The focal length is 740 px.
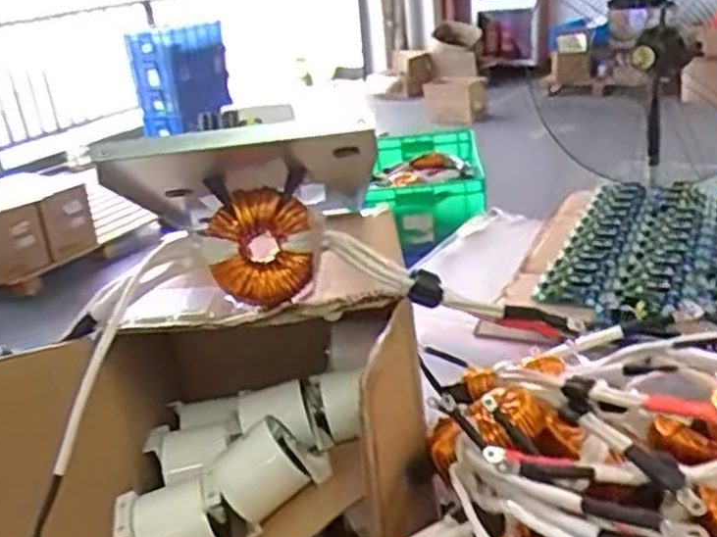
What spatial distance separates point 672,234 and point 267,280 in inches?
37.85

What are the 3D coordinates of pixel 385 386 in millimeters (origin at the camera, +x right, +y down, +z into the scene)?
(25, 108, 683)

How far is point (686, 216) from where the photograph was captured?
1.472 metres

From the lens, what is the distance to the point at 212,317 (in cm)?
70.2

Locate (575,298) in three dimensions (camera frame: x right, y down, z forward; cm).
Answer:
(35.6, 4.9, 123.1)

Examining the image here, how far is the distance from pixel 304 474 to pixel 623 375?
37.9 centimetres

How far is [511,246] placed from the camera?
5.338 feet

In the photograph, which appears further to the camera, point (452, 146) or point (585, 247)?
point (452, 146)

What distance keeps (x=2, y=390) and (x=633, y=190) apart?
1.391 metres

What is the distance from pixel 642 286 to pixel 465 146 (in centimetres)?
129.3

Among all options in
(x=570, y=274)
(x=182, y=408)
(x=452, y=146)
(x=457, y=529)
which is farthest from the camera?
(x=452, y=146)

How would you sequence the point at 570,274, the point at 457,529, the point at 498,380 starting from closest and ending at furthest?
the point at 457,529 → the point at 498,380 → the point at 570,274

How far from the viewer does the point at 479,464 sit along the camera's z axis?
0.632 m

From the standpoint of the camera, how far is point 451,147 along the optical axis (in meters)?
2.496

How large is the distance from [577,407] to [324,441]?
26.9 centimetres

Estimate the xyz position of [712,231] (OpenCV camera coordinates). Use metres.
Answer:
(0.652, -0.068, 1.386)

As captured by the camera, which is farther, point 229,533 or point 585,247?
point 585,247

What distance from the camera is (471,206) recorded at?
2010mm

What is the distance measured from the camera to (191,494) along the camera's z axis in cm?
69.1

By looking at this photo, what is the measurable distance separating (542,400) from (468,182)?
138.2 centimetres

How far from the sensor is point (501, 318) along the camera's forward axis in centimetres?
68.9

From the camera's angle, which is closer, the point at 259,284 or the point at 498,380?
the point at 259,284

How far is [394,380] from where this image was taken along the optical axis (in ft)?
2.257
